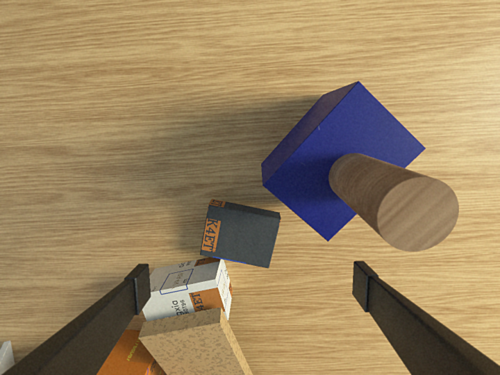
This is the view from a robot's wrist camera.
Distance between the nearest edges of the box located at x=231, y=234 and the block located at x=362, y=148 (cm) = 2
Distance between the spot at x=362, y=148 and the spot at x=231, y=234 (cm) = 13
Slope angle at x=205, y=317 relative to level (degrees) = 75
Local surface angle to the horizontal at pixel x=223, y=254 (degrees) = 0
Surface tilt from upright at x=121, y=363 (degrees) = 0
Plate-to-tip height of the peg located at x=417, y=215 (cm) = 6
